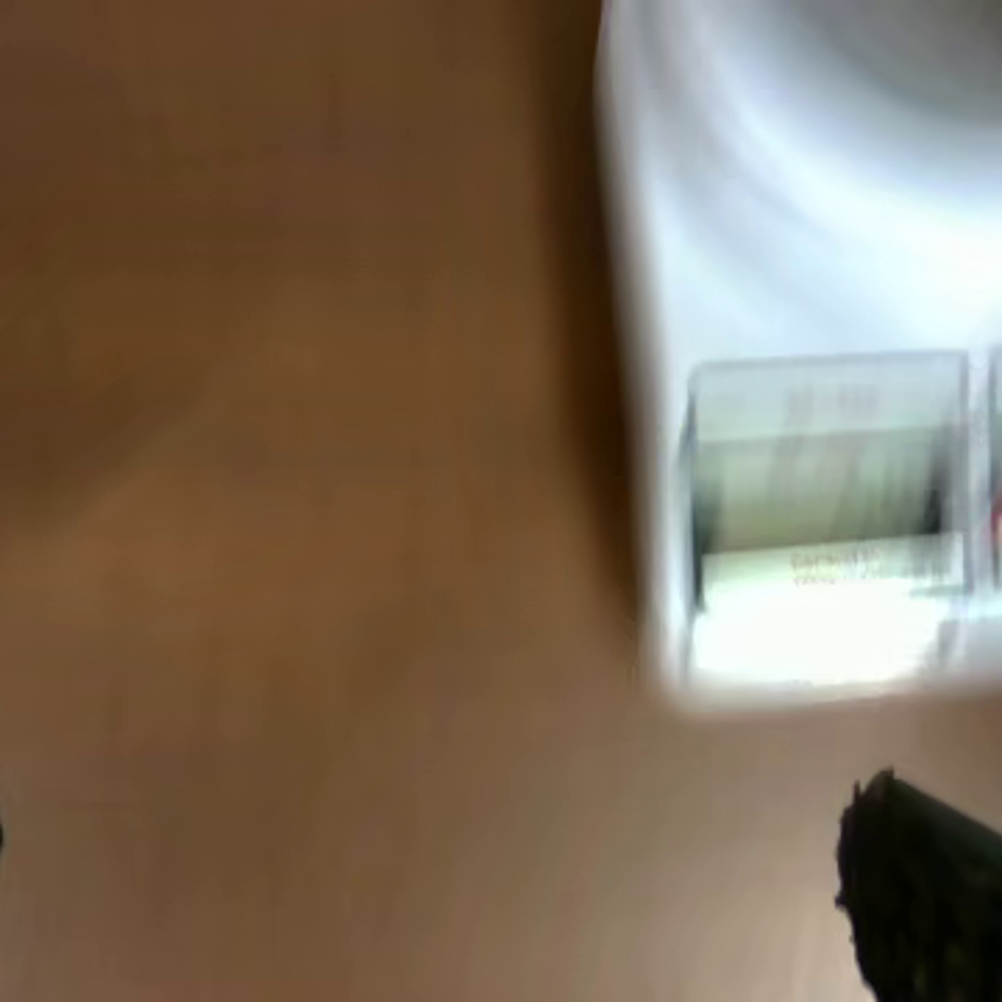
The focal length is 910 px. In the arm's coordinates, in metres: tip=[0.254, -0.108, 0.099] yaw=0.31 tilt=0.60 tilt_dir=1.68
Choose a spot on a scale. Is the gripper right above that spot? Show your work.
Scale: pixel (925, 179)
Spot straight below the gripper: (365, 716)
Error right in the picture ≈ 0.112 m
Error up in the picture ≈ 0.115 m
Picture right, in the arm's axes = (cos(yaw), sin(yaw)) = (cos(0.31), sin(0.31)) = (0.952, 0.305)
Picture up, in the arm's axes = (-sin(yaw), cos(yaw)) = (-0.305, 0.952)
Move = error right * picture right + error up * picture up = 0.112 * (0.952, 0.305) + 0.115 * (-0.305, 0.952) = (0.072, 0.144) m
Target = tip + move = (0.254, -0.108) + (0.072, 0.144) = (0.326, 0.036) m
Distance to move = sqrt(0.072^2 + 0.144^2) = 0.161 m
Lined up (within 0.02 m)? 0.161 >= 0.02, so no
